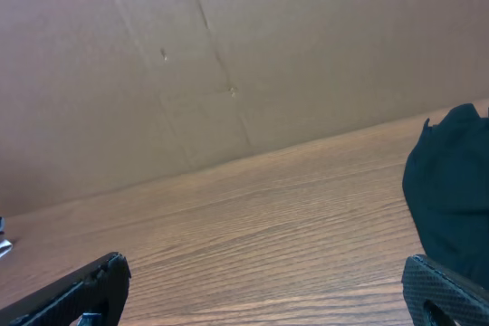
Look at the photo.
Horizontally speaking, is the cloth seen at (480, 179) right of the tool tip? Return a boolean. true
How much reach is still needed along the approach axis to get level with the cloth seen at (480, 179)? Still 249 mm.
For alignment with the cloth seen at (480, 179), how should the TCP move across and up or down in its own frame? You'd move 264 mm right and 98 mm down.
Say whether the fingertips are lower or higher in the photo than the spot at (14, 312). The fingertips are higher in the photo.
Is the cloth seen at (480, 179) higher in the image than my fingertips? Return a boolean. True.
